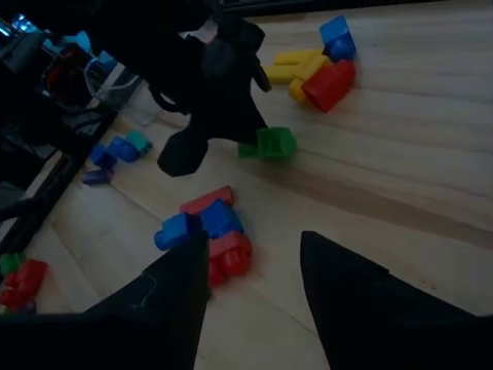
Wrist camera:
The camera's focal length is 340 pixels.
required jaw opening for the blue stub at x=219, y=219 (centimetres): 3.8
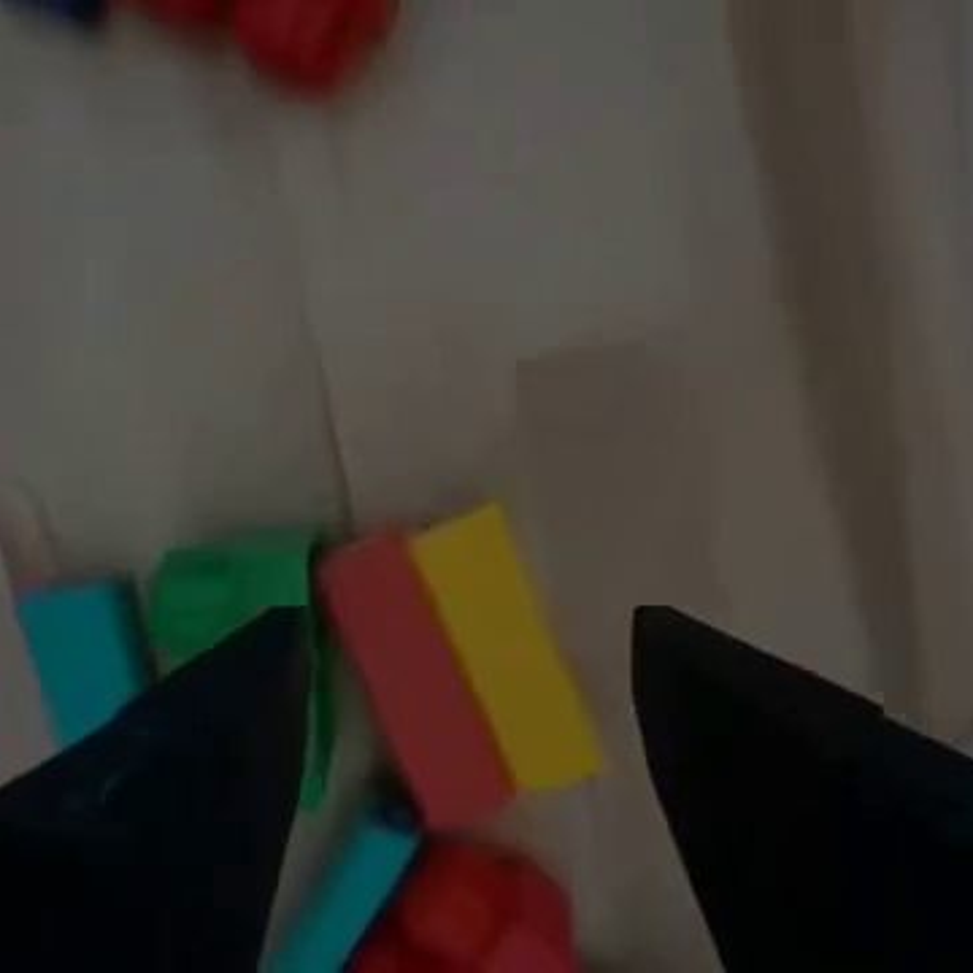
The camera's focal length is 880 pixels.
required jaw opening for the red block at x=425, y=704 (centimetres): 2.4
